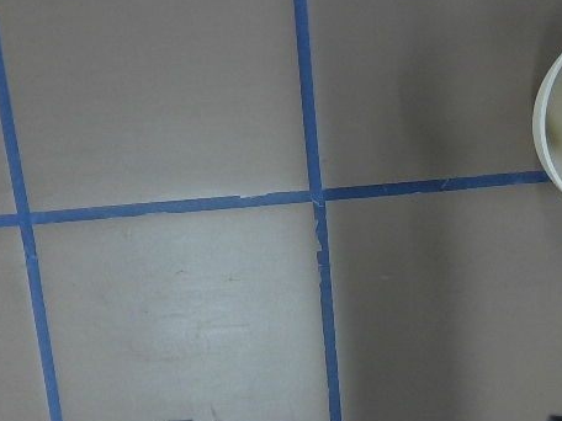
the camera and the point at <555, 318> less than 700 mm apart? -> yes
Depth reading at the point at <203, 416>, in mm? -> Maybe 500 mm.
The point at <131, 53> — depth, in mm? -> 460 mm or so.
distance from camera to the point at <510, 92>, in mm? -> 448 mm.
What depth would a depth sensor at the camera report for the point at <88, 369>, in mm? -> The camera is 500 mm from the point at <88, 369>.
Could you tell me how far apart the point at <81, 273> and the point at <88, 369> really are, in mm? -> Somewhere around 85 mm.
